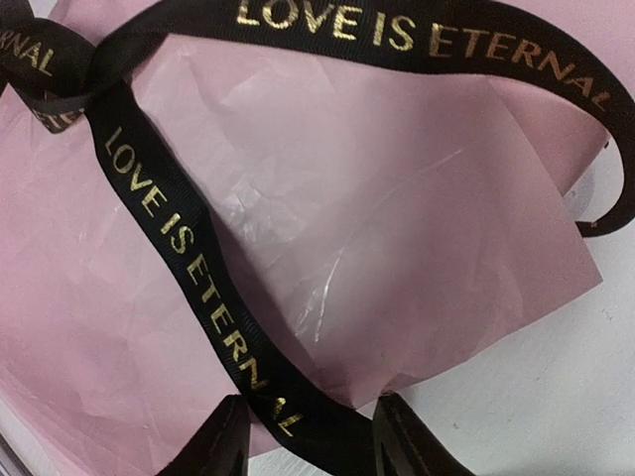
Prompt: Estimate the true distance between the spot at pixel 593,222 and the ribbon at 180,249. Answer in cm.
Response: 15.2

Prompt: Estimate the true distance between the spot at pixel 282,313 and the paper at 397,198. Answer in cm.
Response: 4.6

Prompt: Estimate the true distance between the spot at pixel 148,373 and the spot at pixel 182,294. Answer in cm.
Response: 3.2

Prompt: Estimate the true distance between the spot at pixel 559,155 and the spot at pixel 157,326. Answer in cm.
Response: 14.3

Prompt: Range to the ribbon at 180,249? Answer in cm.
Response: 9.7

